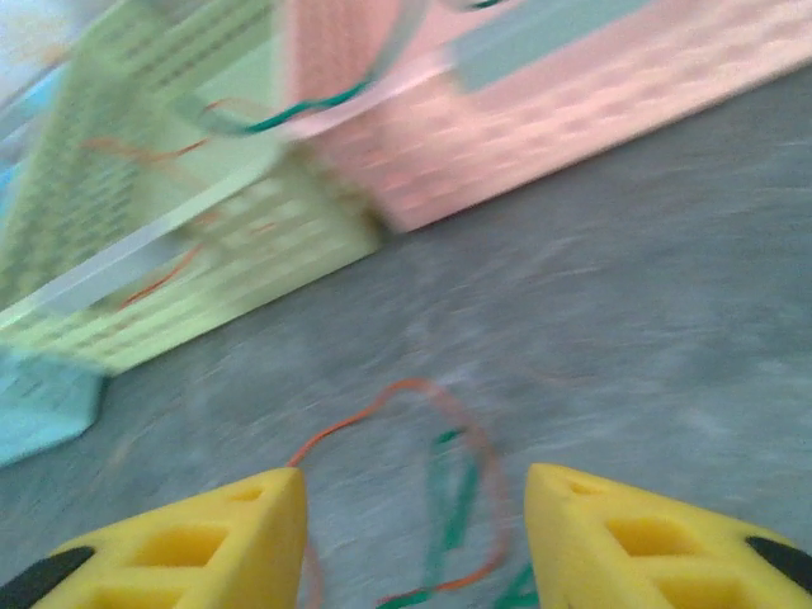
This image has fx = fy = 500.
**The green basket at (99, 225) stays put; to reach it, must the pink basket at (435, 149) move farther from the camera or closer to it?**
farther

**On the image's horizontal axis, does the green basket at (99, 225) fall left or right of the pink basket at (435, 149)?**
left

